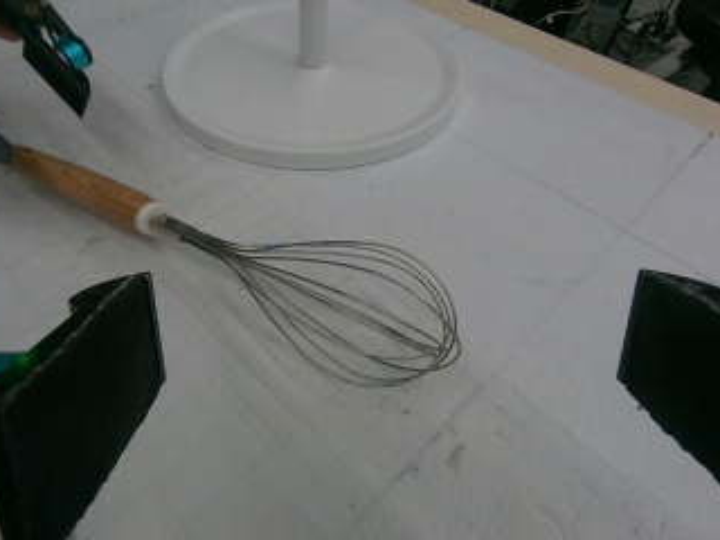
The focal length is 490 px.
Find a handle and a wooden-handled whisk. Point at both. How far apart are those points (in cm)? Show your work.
Handle: pixel (104, 196), depth ≈ 23.4 cm
Wooden-handled whisk: pixel (352, 298), depth ≈ 23.0 cm
Difference across the image ≈ 12.8 cm
Depth difference = 23.4 - 23.0 = 0.4 cm
Total distance = √(difference across the image² + depth difference²) = √(12.8² + 0.4²) = 12.8 cm
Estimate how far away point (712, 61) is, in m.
0.946
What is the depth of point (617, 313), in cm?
22.7
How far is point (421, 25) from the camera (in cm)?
38.5
